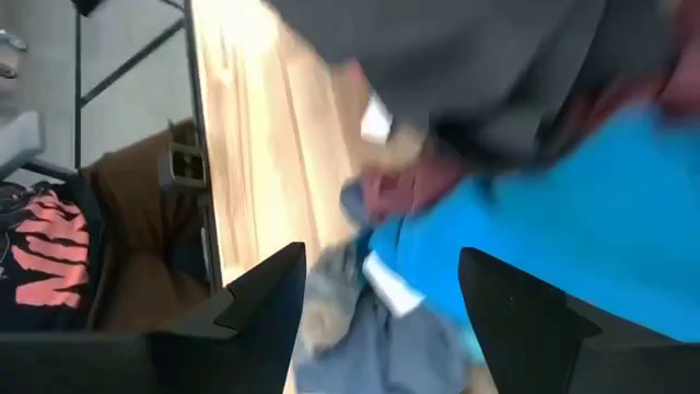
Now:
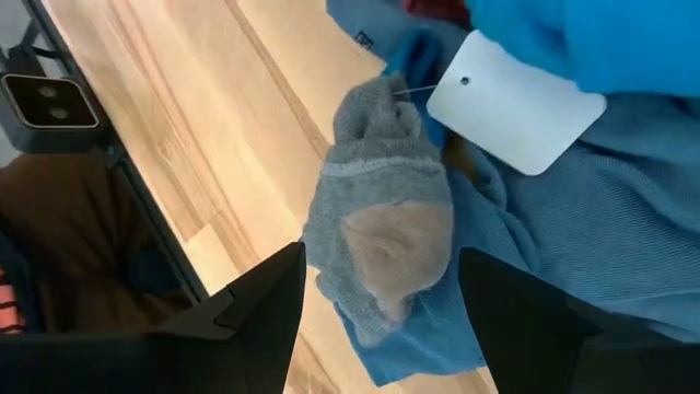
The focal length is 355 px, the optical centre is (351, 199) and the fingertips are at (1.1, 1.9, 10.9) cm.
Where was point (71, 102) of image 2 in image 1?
[196, 168]
